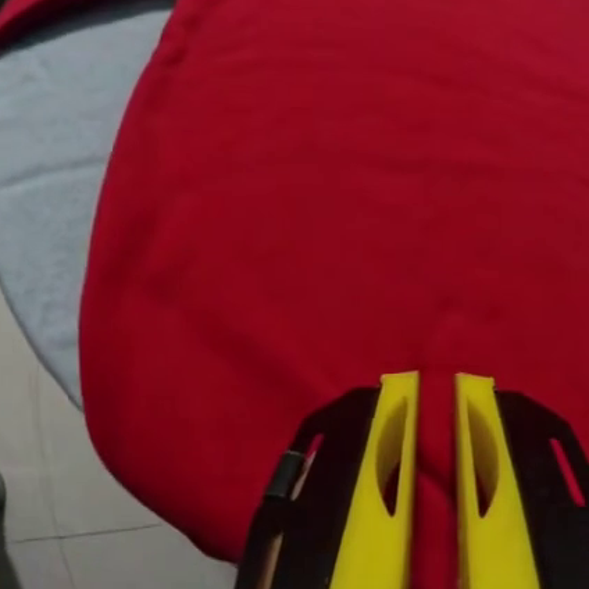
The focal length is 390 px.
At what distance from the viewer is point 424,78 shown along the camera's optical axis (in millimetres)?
220

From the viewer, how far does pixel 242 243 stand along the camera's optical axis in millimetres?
176

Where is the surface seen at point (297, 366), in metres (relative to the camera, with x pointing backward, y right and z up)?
(-0.157, 0.001, -0.028)

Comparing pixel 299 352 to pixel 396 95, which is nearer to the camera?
pixel 299 352

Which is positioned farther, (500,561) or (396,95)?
(396,95)

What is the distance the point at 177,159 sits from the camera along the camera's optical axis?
19.0cm

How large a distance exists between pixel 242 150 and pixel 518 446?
0.579 ft

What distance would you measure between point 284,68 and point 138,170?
0.098m

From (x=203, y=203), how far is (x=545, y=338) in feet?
0.576

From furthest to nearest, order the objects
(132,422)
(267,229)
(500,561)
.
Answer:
(267,229) > (132,422) > (500,561)

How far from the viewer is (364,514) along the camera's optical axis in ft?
0.232

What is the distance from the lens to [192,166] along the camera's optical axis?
0.622 feet

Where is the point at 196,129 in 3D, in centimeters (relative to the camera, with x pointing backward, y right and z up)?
(-19.7, -5.3, 8.3)

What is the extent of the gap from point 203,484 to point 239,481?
0.047 ft

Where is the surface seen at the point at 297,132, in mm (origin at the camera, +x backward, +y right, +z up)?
(-199, -2, 82)

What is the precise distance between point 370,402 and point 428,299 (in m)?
0.081

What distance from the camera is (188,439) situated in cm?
14.7

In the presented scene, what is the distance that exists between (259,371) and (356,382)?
39mm

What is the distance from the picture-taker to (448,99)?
0.215 metres

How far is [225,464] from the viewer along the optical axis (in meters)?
0.144

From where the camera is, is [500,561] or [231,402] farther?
[231,402]

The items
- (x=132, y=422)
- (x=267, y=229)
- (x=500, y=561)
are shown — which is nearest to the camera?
(x=500, y=561)

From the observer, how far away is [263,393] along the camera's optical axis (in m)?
0.153
